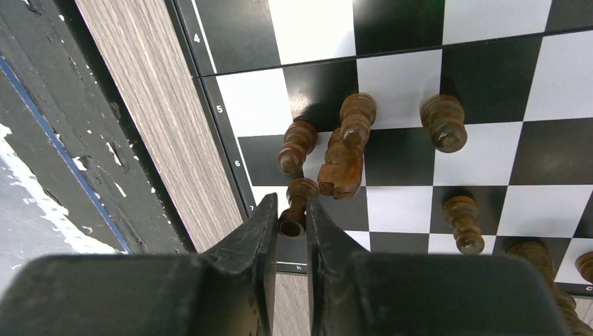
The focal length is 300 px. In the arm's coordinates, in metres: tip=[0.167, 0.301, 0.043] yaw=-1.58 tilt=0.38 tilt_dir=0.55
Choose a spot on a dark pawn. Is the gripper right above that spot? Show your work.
Dark pawn: at (301, 189)
Where the gripper would land: (291, 203)
Gap right in the image: about 0.004 m
Gap up in the image: about 0.007 m
Image right, in the arm's axes = (cos(yaw), sin(yaw)) = (cos(-1.58), sin(-1.58)) = (-0.009, -1.000)
Image up, in the arm's axes = (-sin(yaw), cos(yaw)) = (1.000, -0.009)
Move = gap right * image right + gap up * image up = 0.004 * (-0.009, -1.000) + 0.007 * (1.000, -0.009) = (0.007, -0.004) m
Goal = tip + move = (0.167, 0.301) + (0.007, -0.004) = (0.174, 0.297) m
Length of the move = sqrt(0.007^2 + (-0.004)^2) = 0.008 m
Lined up (within 0.02 m)? 0.008 < 0.02, so yes
